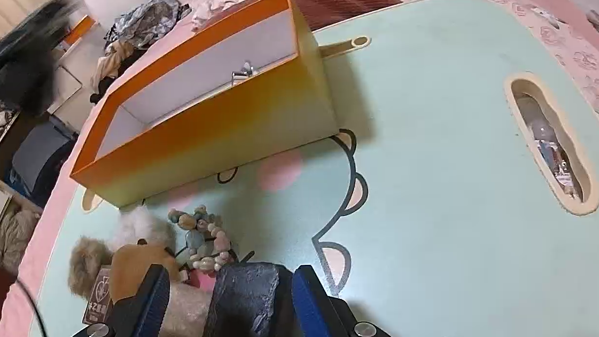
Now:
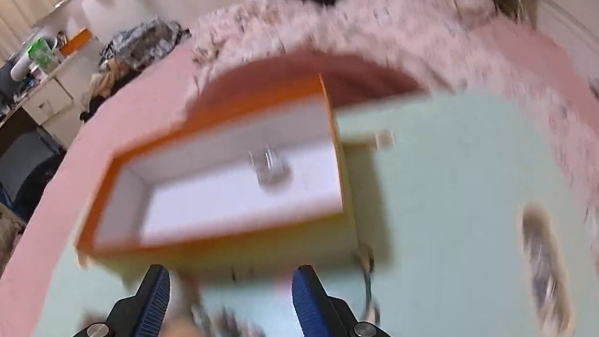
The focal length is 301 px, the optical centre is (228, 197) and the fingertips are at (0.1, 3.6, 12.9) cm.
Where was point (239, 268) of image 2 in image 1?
[224, 170]
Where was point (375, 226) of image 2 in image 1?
[355, 113]
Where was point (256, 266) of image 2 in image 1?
[240, 164]
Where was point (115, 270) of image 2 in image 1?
[114, 204]
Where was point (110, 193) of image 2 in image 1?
[106, 128]
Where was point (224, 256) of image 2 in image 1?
[208, 153]
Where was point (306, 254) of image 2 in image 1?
[286, 143]
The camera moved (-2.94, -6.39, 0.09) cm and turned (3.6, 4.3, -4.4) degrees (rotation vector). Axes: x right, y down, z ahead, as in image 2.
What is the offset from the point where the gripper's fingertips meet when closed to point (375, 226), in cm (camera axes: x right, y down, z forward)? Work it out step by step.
Match in image 1: (355, 113)
Lens distortion: too large to triangulate
Depth ≈ 20.1 cm
Right of the camera ≈ 10.8 cm
Down from the camera ≈ 2.1 cm
Offset = (right, down, depth) − fingertips = (10.8, 2.1, 20.1) − (0.1, 3.6, 12.9) = (10.7, -1.5, 7.2) cm
If I closed now, would that point be between the fingertips? no
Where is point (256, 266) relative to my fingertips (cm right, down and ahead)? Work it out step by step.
Match in image 1: (240, 164)
Lens distortion: small
With the camera's turn undone = (240, 164) rotated by (-3.6, -4.3, 4.4) degrees = (219, 183)
Parallax in y = 183 − 266 = -83 px
Pixels from centre = 183 − 197 = -14 px
Depth = (focal length × move down − pixels from centre × move ahead) / parallax = (301 × (-6.39) − (-14) × 0.09) / (-83) = (-1923.39 − (-1.26)) / (-83) = -1922.13 / (-83) = 23.2 cm
Right of the camera = (x − centre x) × depth / focal length = (256 − 228) × 23.2 / 301 = 2.2 cm
Down from the camera = (y − centre y) × depth / focal length = (266 − 197) × 23.2 / 301 = 5.3 cm
Offset = (right, down, depth) − fingertips = (2.2, 5.3, 23.2) − (0.1, 3.6, 12.9) = (2.1, 1.7, 10.3) cm
If I closed now, would that point be between the fingertips? no
